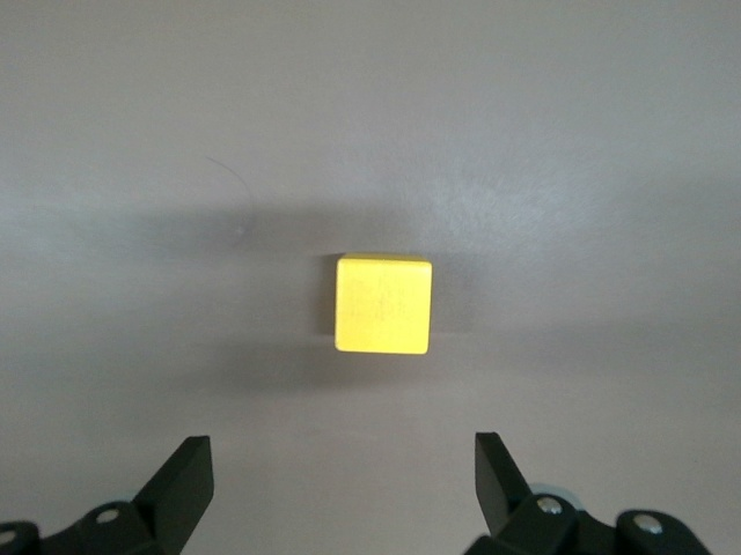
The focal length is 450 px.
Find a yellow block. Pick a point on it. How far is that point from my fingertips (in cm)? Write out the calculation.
Where the fingertips would meet: at (343, 442), depth ~ 16.4 cm
Yellow block: at (384, 305), depth ~ 23.0 cm
Forward = object depth - fingertip depth = 23.0 - 16.4 = 6.6 cm
Right of the fingertips ~ 1.7 cm
Down from the fingertips ~ -4.6 cm
Straight-line distance = sqrt(forward**2 + right**2 + down**2) = sqrt(6.6**2 + 1.7**2 + (-4.6)**2) = 8.2 cm
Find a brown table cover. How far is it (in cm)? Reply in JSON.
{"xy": [579, 138], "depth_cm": 27.1}
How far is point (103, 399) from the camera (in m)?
0.296
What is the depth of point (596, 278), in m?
0.281
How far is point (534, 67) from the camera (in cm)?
26.6
